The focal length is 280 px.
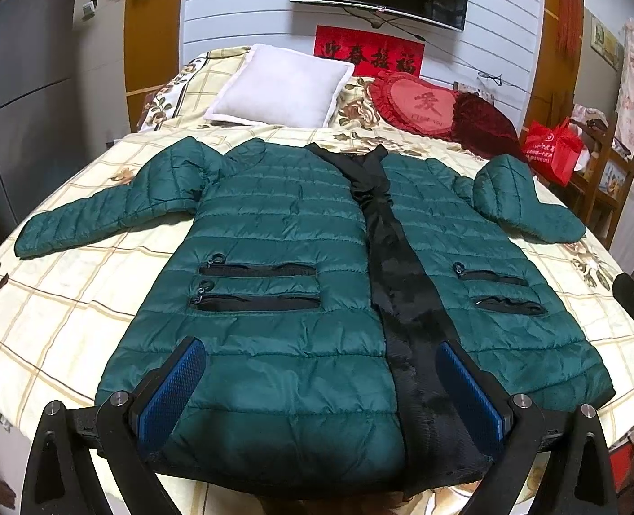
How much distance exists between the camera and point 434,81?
104.4cm

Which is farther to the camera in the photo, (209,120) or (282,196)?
(209,120)

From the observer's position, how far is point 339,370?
0.546ft

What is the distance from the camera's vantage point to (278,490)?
11.0 centimetres

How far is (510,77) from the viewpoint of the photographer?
36.45 inches

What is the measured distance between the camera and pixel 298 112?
2.597ft

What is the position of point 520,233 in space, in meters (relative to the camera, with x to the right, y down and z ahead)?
(0.383, -0.049, 0.417)

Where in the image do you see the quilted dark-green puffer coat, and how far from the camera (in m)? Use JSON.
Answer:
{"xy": [279, 243], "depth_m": 0.285}

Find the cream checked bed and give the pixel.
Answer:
(77, 314)

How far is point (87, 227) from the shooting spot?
29.8 cm

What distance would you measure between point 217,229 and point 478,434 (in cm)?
29.6

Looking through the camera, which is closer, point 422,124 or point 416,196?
point 416,196

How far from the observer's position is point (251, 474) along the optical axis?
0.373 ft

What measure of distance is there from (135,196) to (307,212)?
0.256 meters

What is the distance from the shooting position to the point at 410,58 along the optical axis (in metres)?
0.982

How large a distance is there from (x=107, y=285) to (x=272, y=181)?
269 mm

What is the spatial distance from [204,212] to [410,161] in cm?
41.3

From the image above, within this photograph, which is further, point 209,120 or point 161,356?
point 209,120

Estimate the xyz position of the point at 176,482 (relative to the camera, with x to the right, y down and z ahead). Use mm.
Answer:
(-95, 149, 120)
